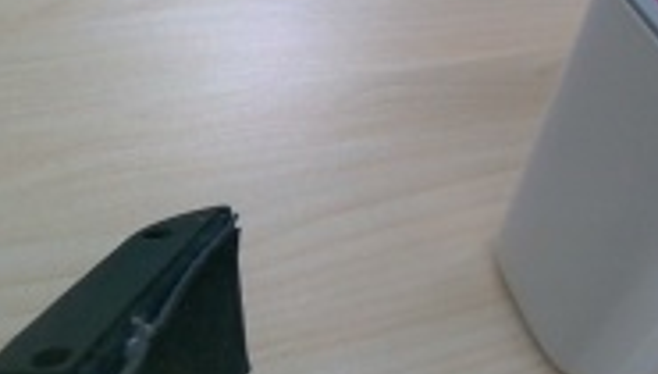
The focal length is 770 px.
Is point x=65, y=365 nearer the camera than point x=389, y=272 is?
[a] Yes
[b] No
a

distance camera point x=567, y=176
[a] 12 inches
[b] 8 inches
b

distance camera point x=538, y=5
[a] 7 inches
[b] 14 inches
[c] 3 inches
b

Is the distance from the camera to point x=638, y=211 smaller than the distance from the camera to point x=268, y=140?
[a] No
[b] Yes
b

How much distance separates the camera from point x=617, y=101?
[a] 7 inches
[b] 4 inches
a

